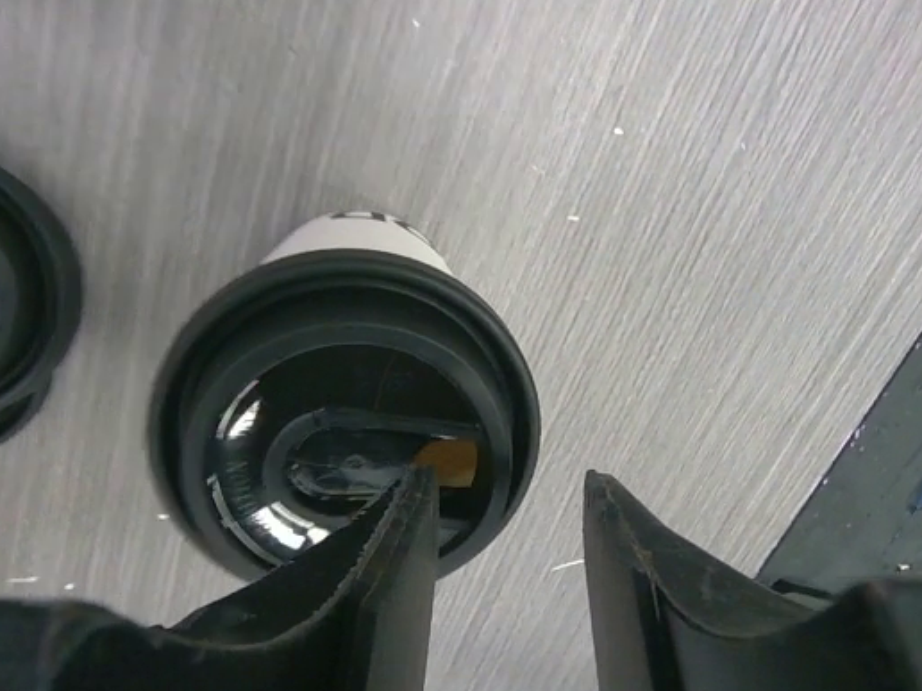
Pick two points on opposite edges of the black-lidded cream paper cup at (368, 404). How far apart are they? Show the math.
Real size ≈ 8.8 cm
Opposite edges: (203, 548), (485, 302)
Apparent size = √((485 − 203)² + (548 − 302)²) = 374 px
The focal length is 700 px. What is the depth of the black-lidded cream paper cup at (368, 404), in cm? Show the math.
Depth = focal length × real size ÷ apparent size = 700 × 8.8 ÷ 374 = 16.5 cm
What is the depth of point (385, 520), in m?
0.111
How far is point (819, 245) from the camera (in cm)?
28.9
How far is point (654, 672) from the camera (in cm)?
7.6
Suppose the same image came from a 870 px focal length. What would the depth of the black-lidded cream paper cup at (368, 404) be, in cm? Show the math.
Depth = focal length × real size ÷ apparent size = 870 × 8.8 ÷ 374 = 20.5 cm
